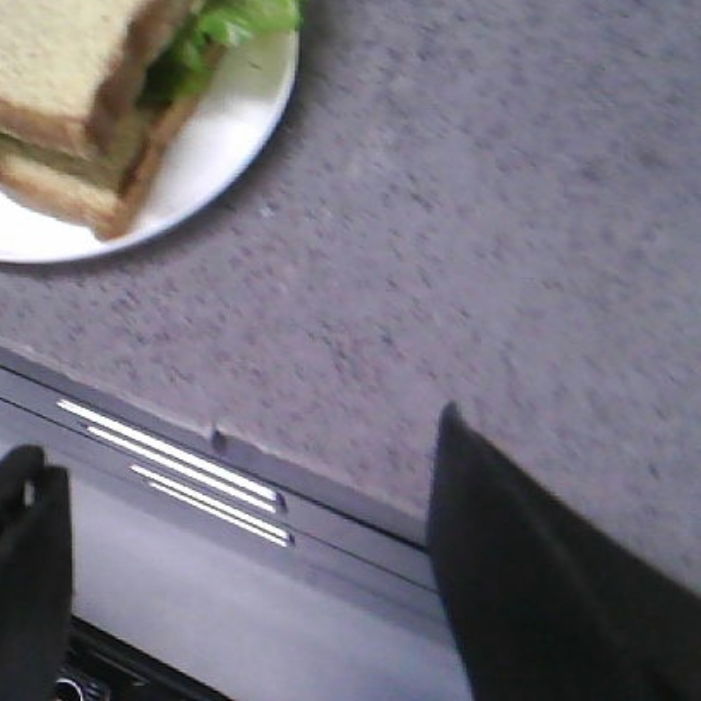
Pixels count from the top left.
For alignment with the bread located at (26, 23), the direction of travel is left.
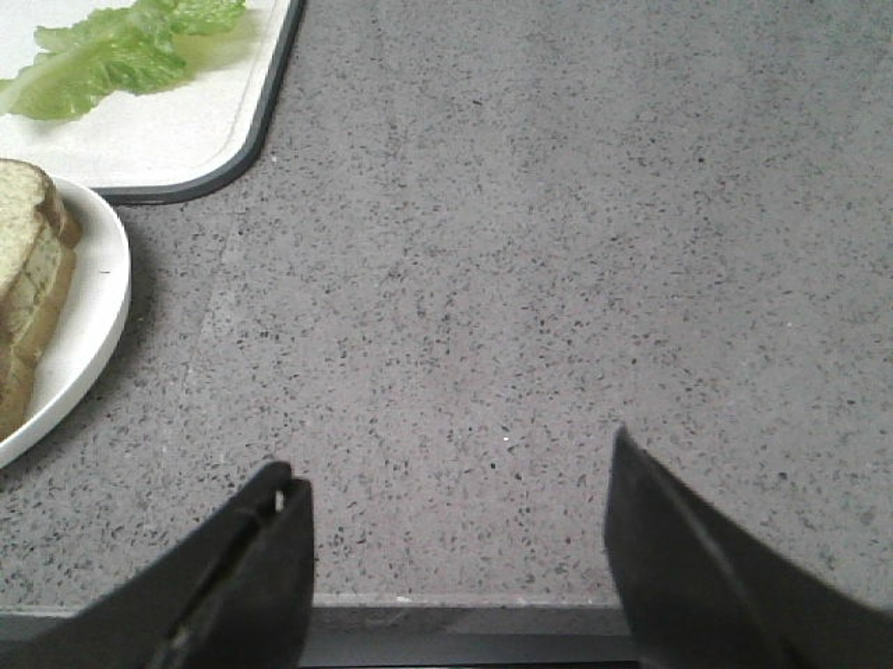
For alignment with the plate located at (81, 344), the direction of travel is left.
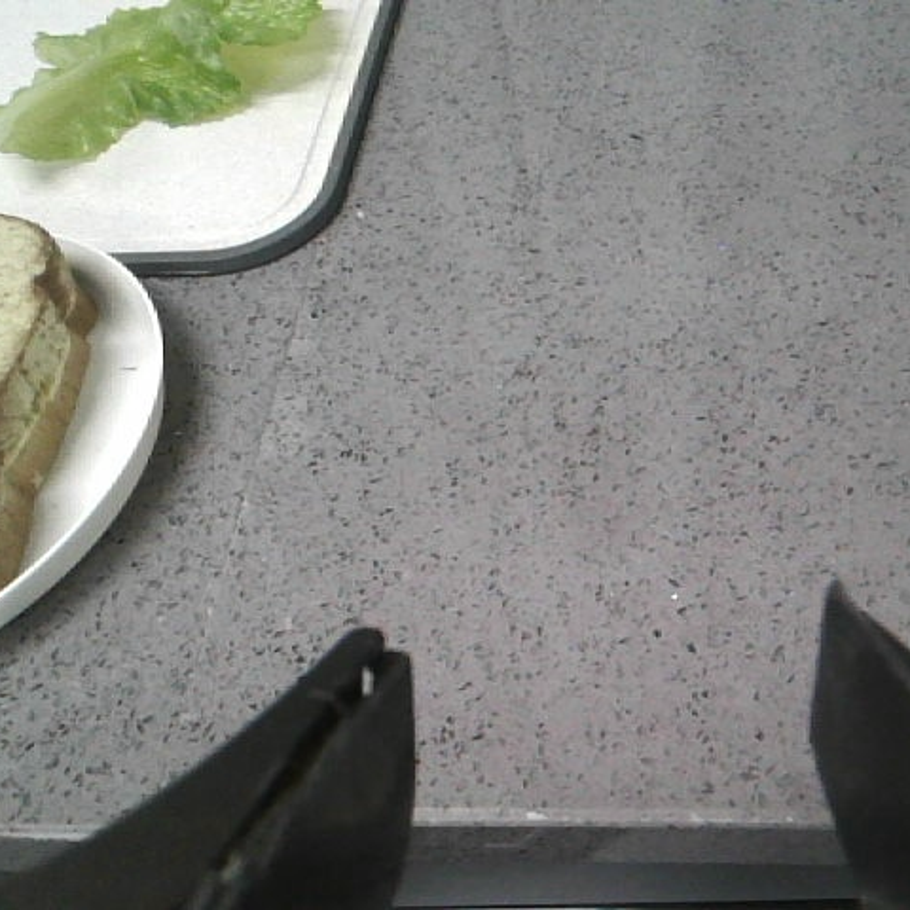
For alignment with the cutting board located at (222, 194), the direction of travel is left.
